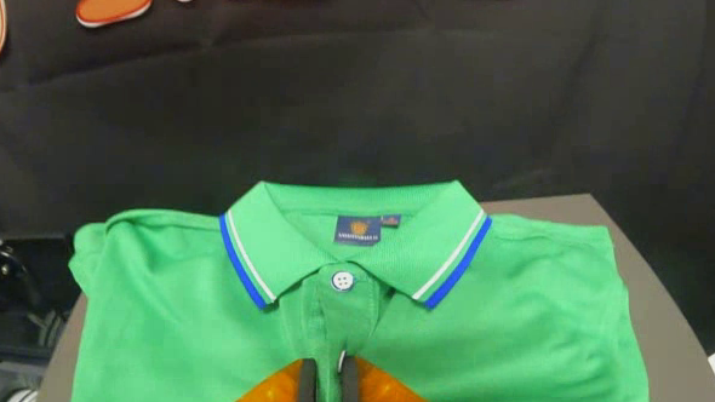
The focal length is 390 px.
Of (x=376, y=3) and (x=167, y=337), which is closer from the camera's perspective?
(x=167, y=337)

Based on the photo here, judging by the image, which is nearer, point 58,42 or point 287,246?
point 287,246

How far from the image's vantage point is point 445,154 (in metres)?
0.706

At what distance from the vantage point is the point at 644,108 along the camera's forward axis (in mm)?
674

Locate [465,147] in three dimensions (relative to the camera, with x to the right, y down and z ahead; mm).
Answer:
(202, -114, 700)

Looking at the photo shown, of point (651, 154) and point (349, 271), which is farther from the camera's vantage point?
point (651, 154)

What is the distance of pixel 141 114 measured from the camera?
564mm

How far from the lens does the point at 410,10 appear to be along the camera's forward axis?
522 mm

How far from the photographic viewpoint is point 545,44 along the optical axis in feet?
1.884

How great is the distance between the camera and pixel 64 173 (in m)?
0.603

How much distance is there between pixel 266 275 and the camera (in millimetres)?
189

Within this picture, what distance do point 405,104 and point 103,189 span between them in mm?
594

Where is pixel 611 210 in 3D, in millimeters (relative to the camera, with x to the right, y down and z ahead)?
(675, 28, 873)

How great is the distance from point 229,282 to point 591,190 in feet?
2.928

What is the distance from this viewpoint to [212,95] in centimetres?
56.9

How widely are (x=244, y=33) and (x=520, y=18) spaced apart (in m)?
0.447

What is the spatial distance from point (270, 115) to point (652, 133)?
2.836 feet
